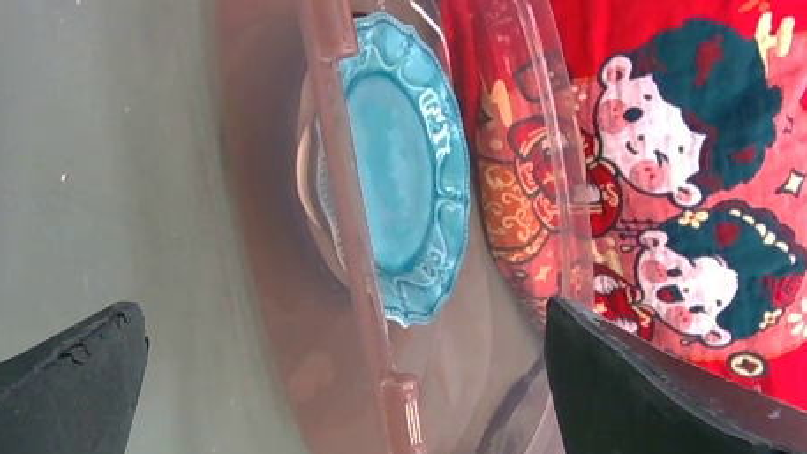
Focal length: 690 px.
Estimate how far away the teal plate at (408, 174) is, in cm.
47.2
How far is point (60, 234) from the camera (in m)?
0.298
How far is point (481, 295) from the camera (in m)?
0.674
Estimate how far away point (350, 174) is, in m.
0.304
